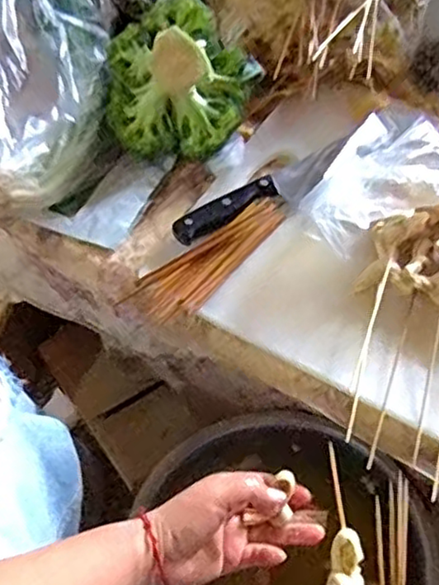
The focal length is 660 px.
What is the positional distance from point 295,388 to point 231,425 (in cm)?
12.0

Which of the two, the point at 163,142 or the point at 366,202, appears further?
the point at 163,142

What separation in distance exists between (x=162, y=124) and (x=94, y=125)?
6.0 cm

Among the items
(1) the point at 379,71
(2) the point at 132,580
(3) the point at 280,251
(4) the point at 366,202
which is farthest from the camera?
(1) the point at 379,71

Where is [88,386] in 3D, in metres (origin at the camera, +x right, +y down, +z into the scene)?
(-0.166, 0.121, 0.850)

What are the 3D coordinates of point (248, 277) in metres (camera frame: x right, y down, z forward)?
(0.025, -0.012, 0.566)

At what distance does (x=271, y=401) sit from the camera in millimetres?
633

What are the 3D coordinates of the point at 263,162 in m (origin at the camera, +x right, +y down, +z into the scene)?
(0.043, -0.124, 0.650)

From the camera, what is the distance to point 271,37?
703mm

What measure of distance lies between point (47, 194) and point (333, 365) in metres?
0.286

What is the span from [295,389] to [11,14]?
0.426m

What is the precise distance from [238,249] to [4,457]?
253 mm

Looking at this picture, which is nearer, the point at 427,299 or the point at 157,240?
the point at 427,299

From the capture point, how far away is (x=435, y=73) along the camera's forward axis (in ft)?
2.326

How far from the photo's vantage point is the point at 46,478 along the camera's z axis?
50.6 cm

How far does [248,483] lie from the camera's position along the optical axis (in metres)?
0.464

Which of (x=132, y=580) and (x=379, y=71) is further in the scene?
(x=379, y=71)

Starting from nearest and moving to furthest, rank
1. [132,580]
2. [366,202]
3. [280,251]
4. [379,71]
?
1. [132,580]
2. [366,202]
3. [280,251]
4. [379,71]

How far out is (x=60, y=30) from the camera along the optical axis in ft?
2.065

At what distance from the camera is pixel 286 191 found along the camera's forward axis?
0.611 metres

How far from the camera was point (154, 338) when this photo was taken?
0.635 metres

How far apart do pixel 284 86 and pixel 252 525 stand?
1.422ft

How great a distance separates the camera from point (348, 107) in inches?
26.71
